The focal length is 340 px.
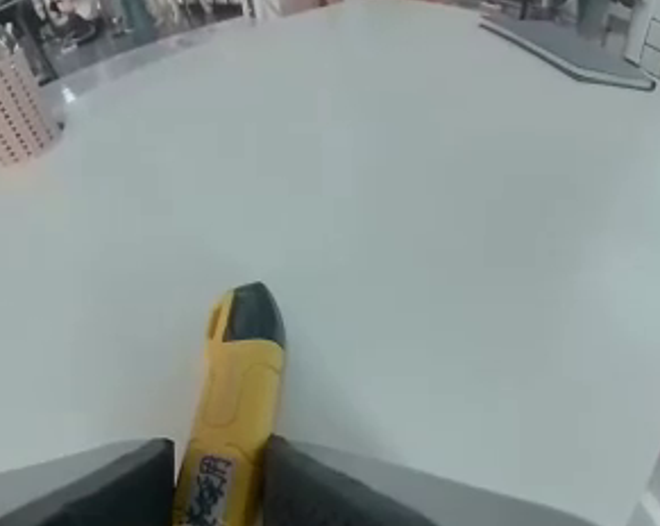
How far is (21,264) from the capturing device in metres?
0.166

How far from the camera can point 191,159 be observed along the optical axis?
24.3cm

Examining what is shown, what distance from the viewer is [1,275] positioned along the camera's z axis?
0.160m

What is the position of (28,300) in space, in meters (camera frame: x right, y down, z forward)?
(-0.173, 0.022, 0.148)

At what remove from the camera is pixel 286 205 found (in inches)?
8.17

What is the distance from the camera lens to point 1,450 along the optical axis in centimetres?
9.5

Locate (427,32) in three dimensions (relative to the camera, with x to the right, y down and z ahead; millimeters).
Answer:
(164, -339, 485)

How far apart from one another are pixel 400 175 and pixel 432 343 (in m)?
0.121

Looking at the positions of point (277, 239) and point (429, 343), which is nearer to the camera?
point (429, 343)

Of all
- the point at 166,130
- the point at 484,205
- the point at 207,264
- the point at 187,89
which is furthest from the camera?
the point at 187,89

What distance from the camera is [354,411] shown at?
0.129m

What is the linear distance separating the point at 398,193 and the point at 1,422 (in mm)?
253

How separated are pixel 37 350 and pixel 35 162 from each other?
24.4 cm

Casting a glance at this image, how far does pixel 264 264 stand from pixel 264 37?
0.463 m

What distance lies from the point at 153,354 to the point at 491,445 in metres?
0.144

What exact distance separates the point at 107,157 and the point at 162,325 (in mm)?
197

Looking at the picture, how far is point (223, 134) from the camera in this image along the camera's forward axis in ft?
0.876

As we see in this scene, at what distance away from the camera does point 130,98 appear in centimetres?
34.0

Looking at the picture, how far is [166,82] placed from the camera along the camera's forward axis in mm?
368

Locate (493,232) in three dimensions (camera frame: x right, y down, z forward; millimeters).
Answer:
(93, -17, 200)

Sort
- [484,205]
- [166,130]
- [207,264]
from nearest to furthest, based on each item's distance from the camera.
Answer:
[207,264] < [484,205] < [166,130]

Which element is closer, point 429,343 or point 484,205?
point 429,343

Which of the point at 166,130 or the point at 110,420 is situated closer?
the point at 110,420
